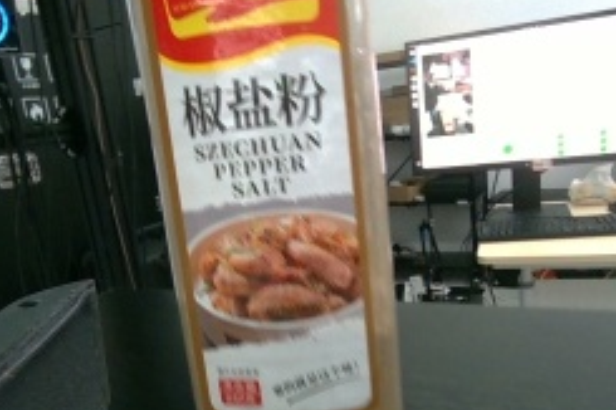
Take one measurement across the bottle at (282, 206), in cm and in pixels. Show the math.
True span ≈ 6.7 cm
Edges: (167, 222), (386, 192)
Apparent span = √((386 − 167)² + (222 − 192)²) = 221 px
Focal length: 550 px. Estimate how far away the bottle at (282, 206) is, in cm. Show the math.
Distance = focal length × true span ÷ apparent span = 550 × 6.7 ÷ 221 = 16.7 cm
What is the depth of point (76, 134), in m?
1.258
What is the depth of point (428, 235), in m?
3.157
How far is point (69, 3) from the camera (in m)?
1.213
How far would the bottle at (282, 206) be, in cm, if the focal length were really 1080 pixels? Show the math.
Distance = focal length × true span ÷ apparent span = 1080 × 6.7 ÷ 221 = 32.7 cm
